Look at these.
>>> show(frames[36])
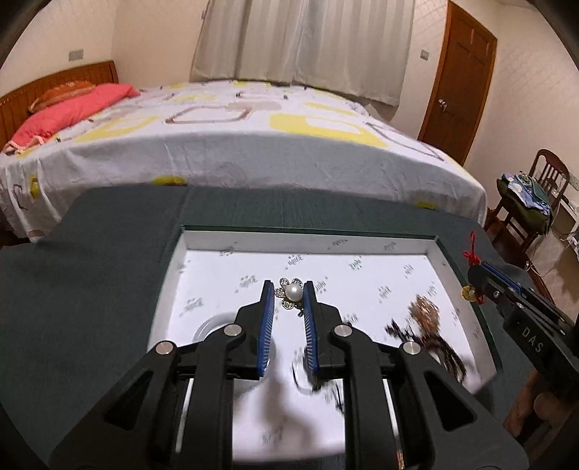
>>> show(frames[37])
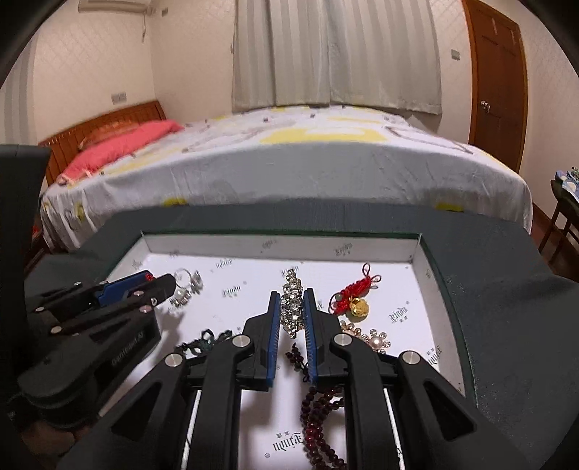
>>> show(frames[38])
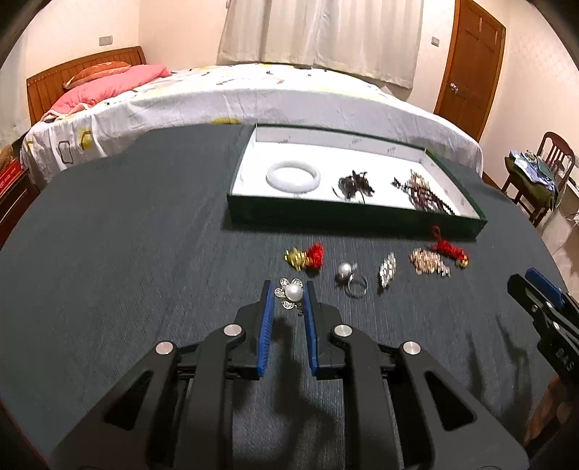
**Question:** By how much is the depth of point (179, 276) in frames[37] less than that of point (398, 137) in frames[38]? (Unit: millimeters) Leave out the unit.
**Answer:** 302

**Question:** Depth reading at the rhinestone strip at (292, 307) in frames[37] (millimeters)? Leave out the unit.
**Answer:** 124

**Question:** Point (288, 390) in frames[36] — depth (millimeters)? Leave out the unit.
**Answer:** 143

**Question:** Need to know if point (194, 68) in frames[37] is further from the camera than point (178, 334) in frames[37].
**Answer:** Yep

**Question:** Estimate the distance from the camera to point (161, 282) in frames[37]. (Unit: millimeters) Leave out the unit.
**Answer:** 143

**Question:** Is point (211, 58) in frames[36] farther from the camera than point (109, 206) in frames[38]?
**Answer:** Yep

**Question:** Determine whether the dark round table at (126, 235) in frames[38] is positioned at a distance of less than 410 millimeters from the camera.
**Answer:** Yep

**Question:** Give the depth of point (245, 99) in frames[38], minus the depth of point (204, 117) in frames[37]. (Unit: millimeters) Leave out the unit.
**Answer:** -1176

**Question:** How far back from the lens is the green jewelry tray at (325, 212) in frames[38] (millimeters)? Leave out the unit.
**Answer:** 204

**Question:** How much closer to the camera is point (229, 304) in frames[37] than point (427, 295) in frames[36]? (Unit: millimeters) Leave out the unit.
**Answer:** 40

